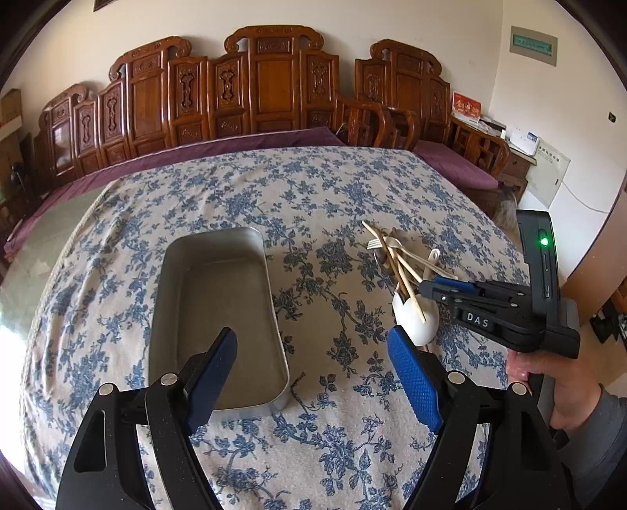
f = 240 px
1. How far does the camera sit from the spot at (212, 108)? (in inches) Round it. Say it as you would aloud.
Thirty-eight inches.
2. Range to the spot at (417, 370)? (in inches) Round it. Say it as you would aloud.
Three inches.
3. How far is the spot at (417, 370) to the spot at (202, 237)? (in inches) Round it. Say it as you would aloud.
Eleven inches.
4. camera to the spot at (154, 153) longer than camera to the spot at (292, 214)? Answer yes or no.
Yes.
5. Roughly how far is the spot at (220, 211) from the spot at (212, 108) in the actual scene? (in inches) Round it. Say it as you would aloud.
Thirty-nine inches.
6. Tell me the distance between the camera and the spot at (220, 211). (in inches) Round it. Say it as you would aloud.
Sixteen inches.
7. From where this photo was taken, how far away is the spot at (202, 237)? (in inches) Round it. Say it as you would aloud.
Eleven inches.
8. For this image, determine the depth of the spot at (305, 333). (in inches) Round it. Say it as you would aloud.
Ten inches.
